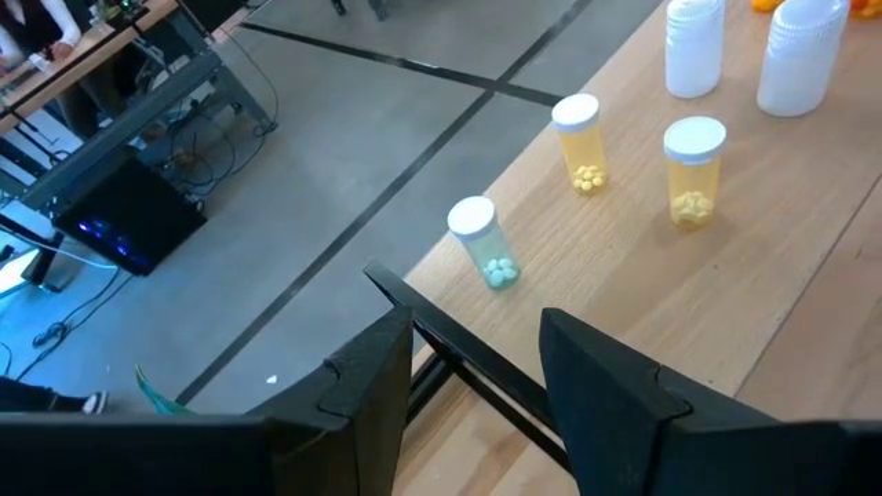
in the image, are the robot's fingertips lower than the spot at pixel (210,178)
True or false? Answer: true
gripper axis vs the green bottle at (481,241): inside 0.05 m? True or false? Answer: true
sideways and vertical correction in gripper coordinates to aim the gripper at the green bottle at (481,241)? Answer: right: 0.010 m and down: 0.022 m
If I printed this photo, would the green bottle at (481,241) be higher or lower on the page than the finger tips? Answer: higher
